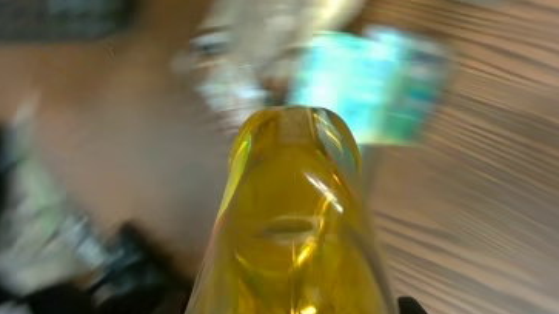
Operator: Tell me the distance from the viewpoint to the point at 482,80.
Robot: 12.1 inches
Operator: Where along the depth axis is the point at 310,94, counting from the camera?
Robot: 15.0 inches
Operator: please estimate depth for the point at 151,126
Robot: 24.1 inches
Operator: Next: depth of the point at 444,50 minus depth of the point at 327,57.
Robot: -2.1 inches
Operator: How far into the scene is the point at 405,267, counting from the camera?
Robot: 14.2 inches
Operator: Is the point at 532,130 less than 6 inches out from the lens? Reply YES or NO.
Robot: NO
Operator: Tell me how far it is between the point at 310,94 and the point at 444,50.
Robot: 4.3 inches
